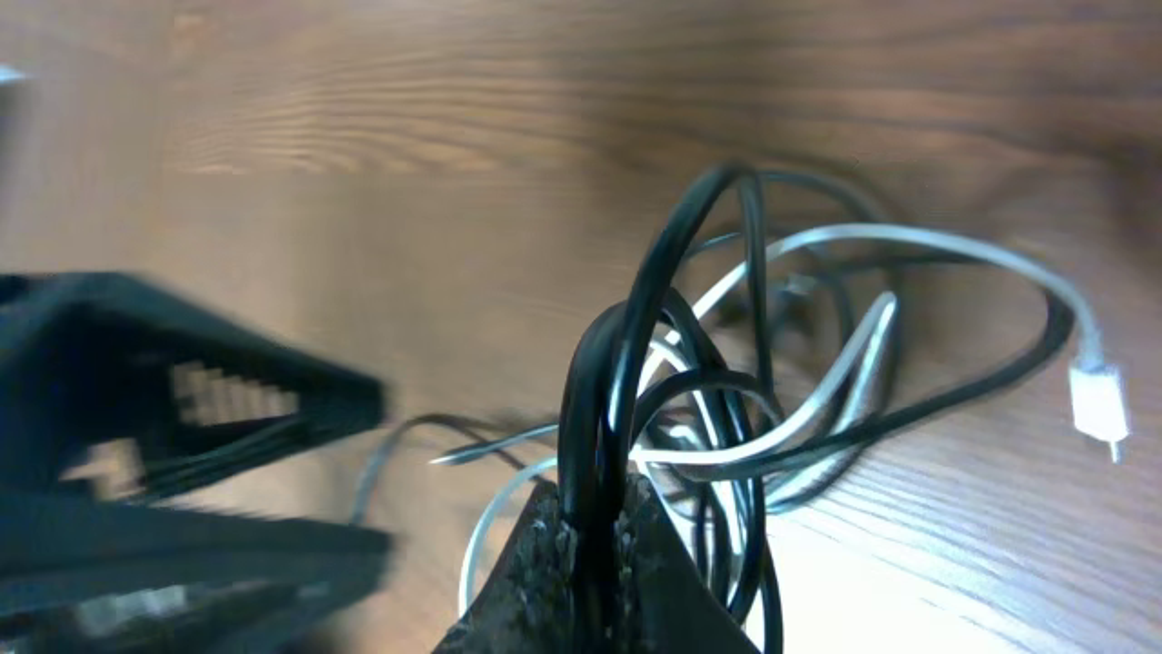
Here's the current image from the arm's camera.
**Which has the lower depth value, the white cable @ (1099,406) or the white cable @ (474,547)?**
the white cable @ (1099,406)

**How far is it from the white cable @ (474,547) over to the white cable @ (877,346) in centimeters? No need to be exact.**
~25 centimeters

